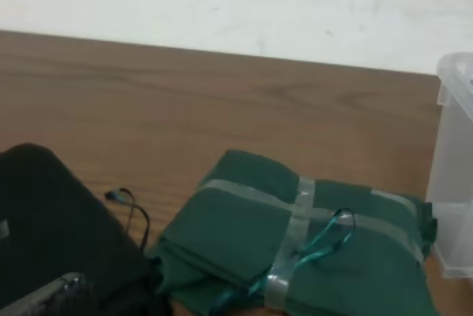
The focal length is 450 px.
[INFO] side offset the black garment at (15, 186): left: 18.5cm
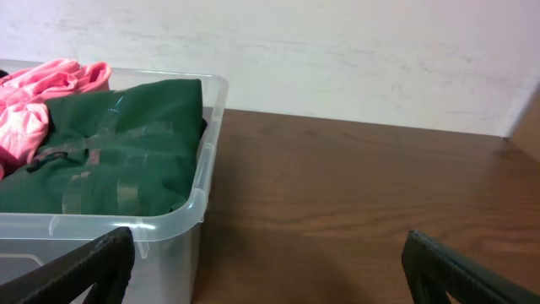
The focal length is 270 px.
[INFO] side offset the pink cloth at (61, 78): left: 20.6cm
